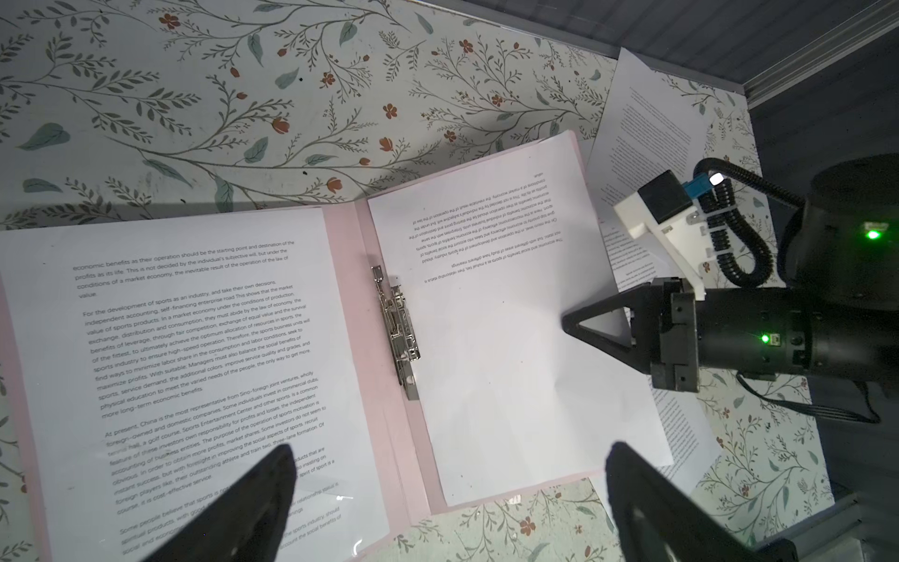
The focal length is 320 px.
Operator: In image coordinates where y increases downward, which object has the smaller y value: the pale pink folder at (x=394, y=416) or the silver metal clip?
Robot: the silver metal clip
Operator: From the camera's view, which way should the gripper move to get away from the silver metal clip: right or left?
Robot: right
